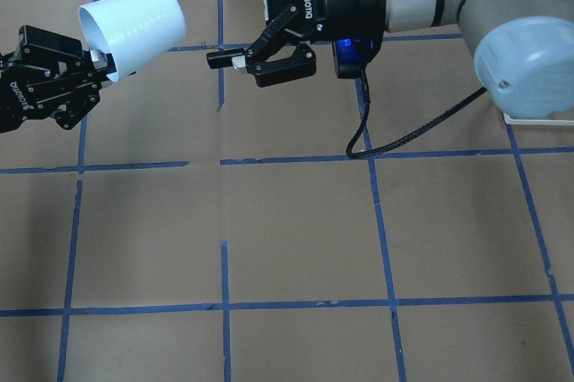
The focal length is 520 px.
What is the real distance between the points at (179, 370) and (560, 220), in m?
0.623
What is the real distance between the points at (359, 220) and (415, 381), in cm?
24.2
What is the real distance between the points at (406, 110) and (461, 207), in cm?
18.6
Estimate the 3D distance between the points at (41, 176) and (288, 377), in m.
0.512
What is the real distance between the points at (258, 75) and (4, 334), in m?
0.566
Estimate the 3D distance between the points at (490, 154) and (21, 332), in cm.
79.3
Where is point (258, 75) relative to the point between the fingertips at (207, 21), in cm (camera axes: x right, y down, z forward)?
4.8, 6.2, -3.9
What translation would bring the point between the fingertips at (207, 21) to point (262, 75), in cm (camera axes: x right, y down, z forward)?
5.2, 6.2, -3.9
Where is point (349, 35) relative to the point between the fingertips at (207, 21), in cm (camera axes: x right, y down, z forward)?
13.7, 2.3, -3.2
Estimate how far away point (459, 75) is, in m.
0.933
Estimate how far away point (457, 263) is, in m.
0.796
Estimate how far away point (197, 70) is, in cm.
96.2
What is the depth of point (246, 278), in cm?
80.0
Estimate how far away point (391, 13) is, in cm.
48.1
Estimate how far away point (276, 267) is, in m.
0.804
